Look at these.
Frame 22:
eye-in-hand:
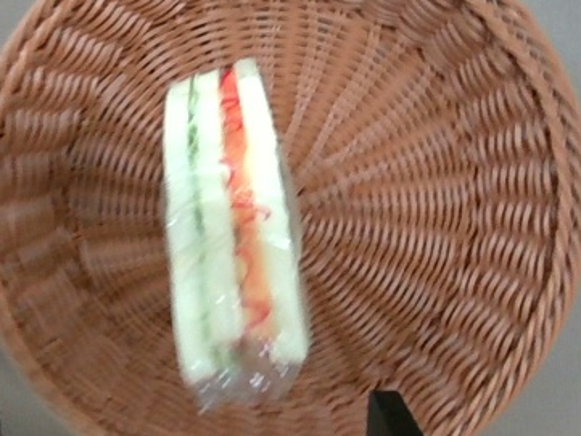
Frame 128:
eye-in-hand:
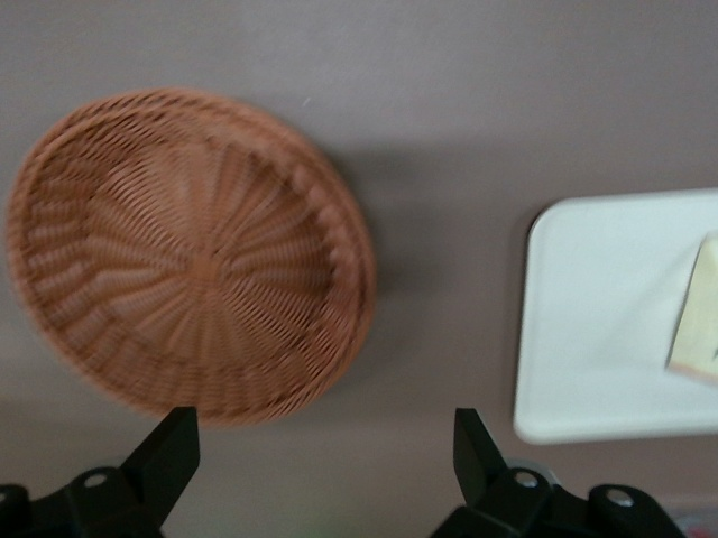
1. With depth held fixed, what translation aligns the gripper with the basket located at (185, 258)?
left by 14.4 cm; up by 2.9 cm
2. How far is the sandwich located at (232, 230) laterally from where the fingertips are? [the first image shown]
right by 1.2 cm
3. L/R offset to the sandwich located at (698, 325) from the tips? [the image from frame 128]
right by 34.7 cm
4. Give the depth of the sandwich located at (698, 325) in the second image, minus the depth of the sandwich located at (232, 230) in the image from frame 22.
17.9 cm
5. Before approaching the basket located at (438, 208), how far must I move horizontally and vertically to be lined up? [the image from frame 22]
right by 12.0 cm; up by 2.0 cm
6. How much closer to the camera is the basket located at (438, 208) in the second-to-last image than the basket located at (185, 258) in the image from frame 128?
6.1 cm
